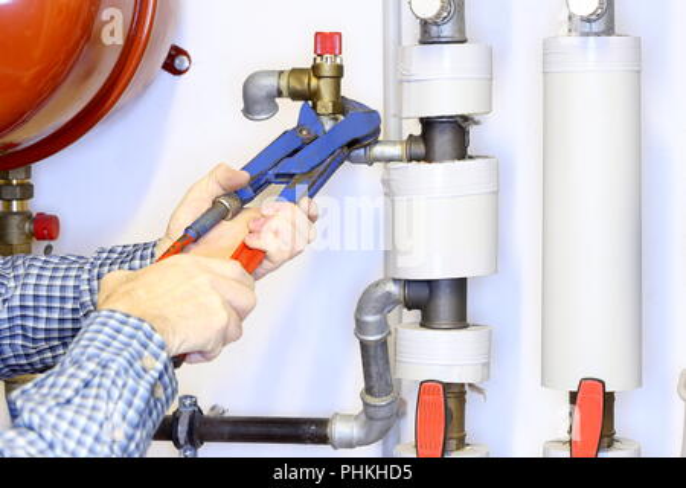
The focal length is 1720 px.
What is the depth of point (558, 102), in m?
1.645
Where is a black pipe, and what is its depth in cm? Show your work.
Location: (253, 430)
Opposite edges: (157, 430), (328, 430)
Apparent size = 328 − 157 = 171 px
True size ≈ 17.5 cm
Distance from the camera = focal length × true size / apparent size = 1720 × 17.5 / 171 = 176.0 cm
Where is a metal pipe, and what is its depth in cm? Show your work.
Location: (340, 423)
Opposite edges: (179, 447), (401, 304)
Apparent size = √((401 − 179)² + (447 − 304)²) = 264 px
True size ≈ 26.6 cm
Distance from the camera = focal length × true size / apparent size = 1720 × 26.6 / 264 = 173.3 cm
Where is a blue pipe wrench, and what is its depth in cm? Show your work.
Location: (310, 153)
Opposite edges: (238, 195), (377, 112)
Apparent size = √((377 − 238)² + (195 − 112)²) = 162 px
True size ≈ 15.2 cm
Distance from the camera = focal length × true size / apparent size = 1720 × 15.2 / 162 = 161.4 cm
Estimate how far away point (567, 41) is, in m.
1.634
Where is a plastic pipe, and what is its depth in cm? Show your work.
Location: (592, 212)
Opposite edges: (592, 38), (592, 377)
Apparent size = 377 − 38 = 339 px
True size ≈ 32.5 cm
Distance from the camera = focal length × true size / apparent size = 1720 × 32.5 / 339 = 164.9 cm
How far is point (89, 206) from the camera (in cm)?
188.4
